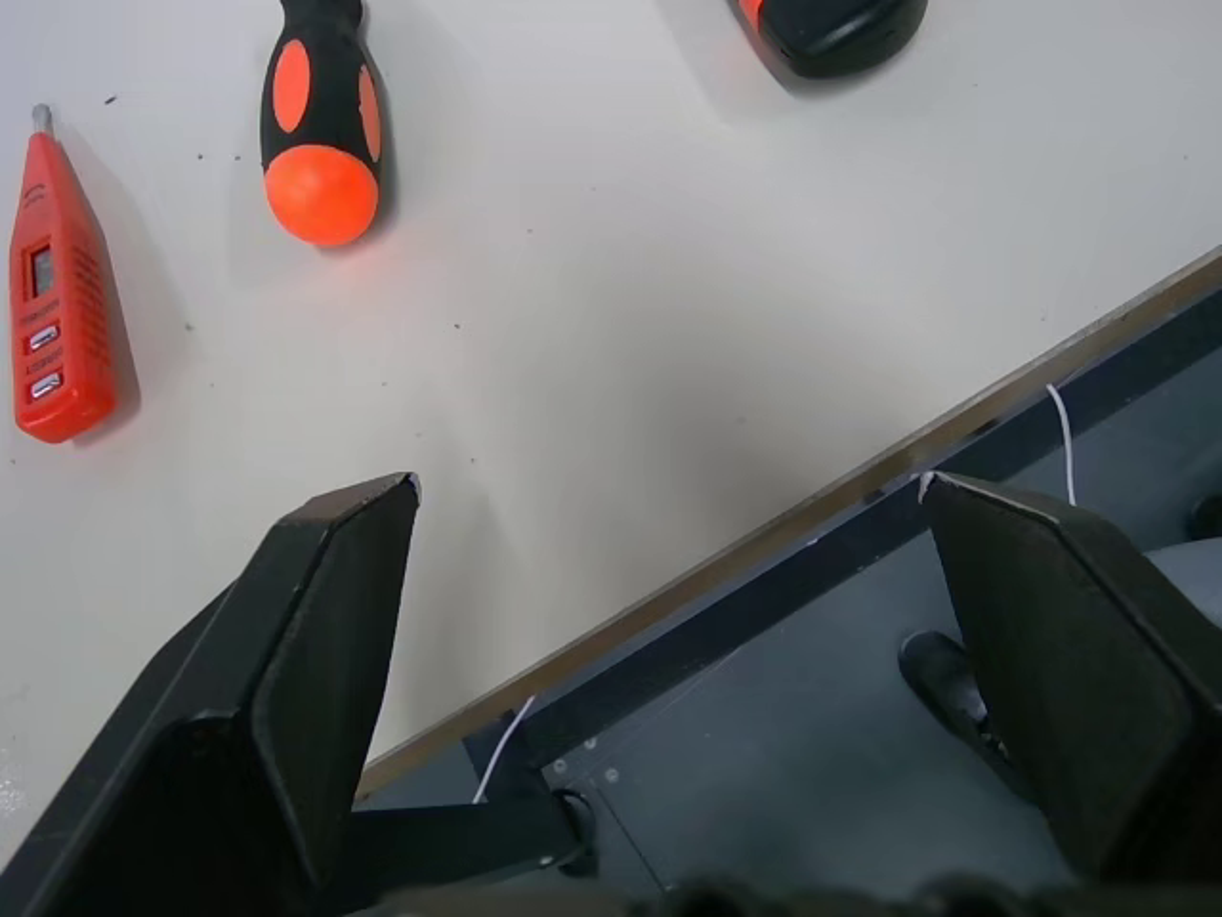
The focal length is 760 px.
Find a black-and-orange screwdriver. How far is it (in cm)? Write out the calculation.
Position in the image: (319, 128)
Opposite edges: (262, 123), (380, 123)
Span in the image = 380 - 262 = 118 px
Real span ≈ 2.4 cm
Distance from the camera = focal length · real span / span in the image = 760 · 2.4 / 118 = 15.5 cm
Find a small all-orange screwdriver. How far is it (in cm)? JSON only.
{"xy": [58, 266], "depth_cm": 16.1}
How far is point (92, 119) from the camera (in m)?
0.20
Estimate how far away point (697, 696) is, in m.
0.77
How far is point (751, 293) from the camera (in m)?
0.14
